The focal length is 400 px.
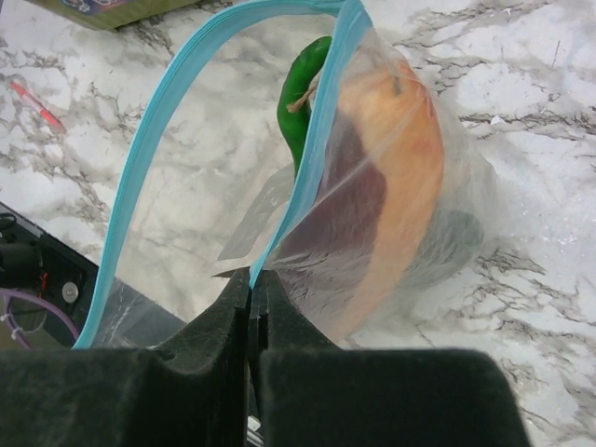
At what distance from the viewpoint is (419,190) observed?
0.176m

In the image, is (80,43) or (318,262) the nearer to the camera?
(318,262)

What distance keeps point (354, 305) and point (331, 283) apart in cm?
2.7

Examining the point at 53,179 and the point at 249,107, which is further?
the point at 53,179

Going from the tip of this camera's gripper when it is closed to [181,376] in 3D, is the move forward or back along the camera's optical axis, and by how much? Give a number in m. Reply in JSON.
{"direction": "back", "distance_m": 0.107}

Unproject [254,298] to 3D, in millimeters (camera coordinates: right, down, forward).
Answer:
(-12, 21, 112)

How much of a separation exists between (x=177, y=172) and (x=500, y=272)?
348mm

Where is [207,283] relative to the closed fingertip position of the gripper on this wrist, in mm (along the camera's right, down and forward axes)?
(-88, 49, 304)

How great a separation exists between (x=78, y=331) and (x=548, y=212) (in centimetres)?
54.8

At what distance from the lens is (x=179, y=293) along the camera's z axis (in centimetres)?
46.3

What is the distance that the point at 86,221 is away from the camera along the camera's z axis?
0.523m

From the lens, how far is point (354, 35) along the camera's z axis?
15.5 cm

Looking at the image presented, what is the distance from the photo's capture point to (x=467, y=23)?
1.167 ft

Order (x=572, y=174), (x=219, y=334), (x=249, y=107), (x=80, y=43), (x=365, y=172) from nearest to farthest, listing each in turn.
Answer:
(x=219, y=334) < (x=365, y=172) < (x=572, y=174) < (x=249, y=107) < (x=80, y=43)

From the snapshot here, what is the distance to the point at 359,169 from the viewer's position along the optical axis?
0.543ft

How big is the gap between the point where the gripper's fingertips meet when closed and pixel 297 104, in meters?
0.075

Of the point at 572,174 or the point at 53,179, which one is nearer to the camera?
the point at 572,174

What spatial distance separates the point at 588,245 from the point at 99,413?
0.377 m

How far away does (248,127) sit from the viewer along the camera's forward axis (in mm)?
434

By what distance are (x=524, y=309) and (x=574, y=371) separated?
0.184 feet

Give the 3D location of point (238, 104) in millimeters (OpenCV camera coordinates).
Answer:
(-65, -130, 439)

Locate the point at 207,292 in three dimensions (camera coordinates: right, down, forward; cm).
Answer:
(-10.3, 7.9, 45.2)

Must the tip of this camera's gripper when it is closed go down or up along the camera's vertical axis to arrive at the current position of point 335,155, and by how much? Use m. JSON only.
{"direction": "up", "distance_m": 0.046}

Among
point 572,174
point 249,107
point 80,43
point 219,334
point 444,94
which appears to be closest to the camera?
point 219,334

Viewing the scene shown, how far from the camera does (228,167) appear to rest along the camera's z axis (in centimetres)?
44.2

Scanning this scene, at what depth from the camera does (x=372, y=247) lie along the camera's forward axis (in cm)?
18.4

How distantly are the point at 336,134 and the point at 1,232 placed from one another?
2.039ft
